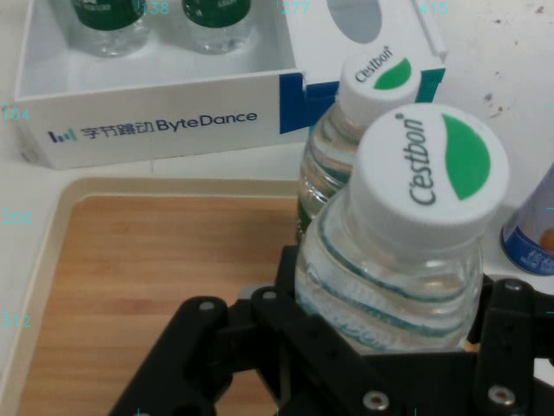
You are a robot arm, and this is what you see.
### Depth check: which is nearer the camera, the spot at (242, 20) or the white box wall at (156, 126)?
the white box wall at (156, 126)

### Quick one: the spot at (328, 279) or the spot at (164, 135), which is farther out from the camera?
the spot at (164, 135)

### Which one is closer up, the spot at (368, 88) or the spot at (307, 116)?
the spot at (368, 88)

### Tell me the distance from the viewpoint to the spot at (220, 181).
approx. 39.8 centimeters

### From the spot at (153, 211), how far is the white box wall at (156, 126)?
approx. 6.3 centimeters

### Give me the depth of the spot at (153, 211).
approx. 39.3 centimeters

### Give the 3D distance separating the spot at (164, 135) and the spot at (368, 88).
approx. 22.6 centimeters

